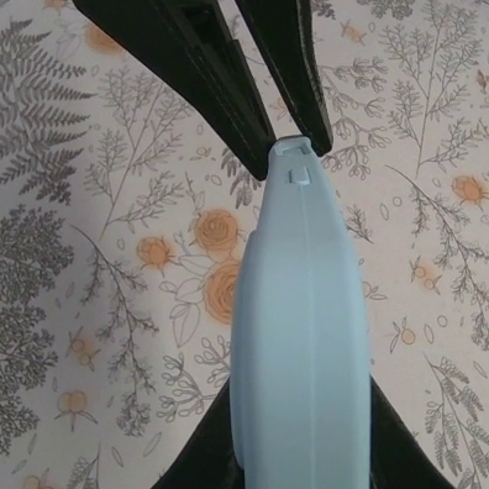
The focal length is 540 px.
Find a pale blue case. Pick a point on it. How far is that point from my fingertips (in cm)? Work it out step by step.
Where the fingertips would meet: pixel (298, 394), depth ≈ 9.5 cm
Pale blue case: pixel (299, 382), depth ≈ 6.3 cm
Forward = object depth - fingertip depth = 6.3 - 9.5 = -3.2 cm
Right of the fingertips ≈ -0.1 cm
Down from the fingertips ≈ -1.3 cm
Distance = √(forward² + right² + down²) = √((-3.2)² + (-0.1)² + (-1.3)²) = 3.5 cm
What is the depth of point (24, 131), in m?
0.354
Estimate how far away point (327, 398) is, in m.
0.062
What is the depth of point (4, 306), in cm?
30.8
